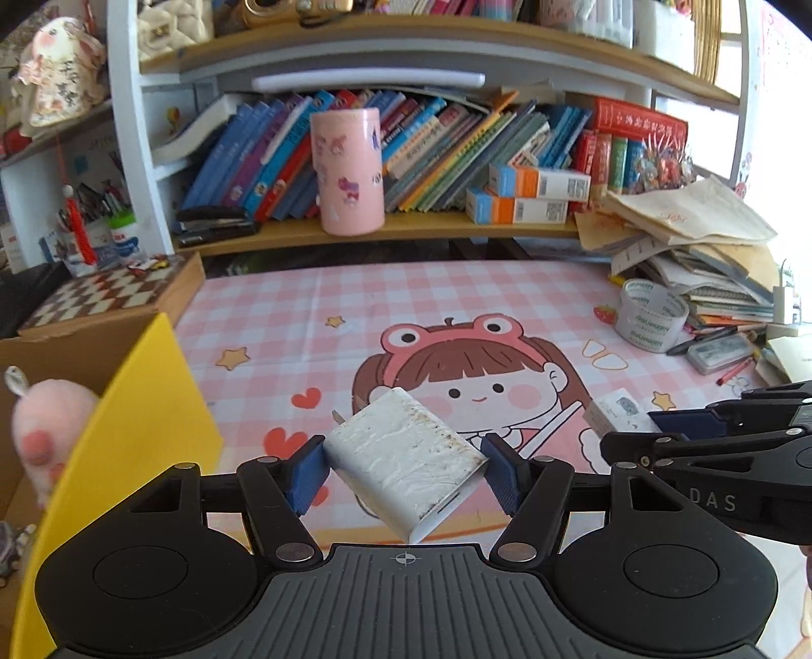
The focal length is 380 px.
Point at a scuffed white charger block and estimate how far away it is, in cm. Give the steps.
Pixel: (406, 463)
Opposite edges: (359, 502), (444, 422)
Size in pixels = √((444 − 359)² + (502 − 422)²) = 117 px
Physical size ≈ 4.3 cm
Depth = focal length × physical size ÷ size in pixels = 380 × 4.3 ÷ 117 = 14.0 cm
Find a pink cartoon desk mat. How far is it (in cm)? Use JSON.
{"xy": [457, 303], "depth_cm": 40.5}
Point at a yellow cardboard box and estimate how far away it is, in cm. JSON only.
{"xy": [131, 430], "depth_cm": 14.5}
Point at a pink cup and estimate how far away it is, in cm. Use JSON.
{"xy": [347, 173], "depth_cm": 41.2}
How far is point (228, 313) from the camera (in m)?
0.400
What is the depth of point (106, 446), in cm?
12.4
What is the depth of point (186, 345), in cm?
35.2
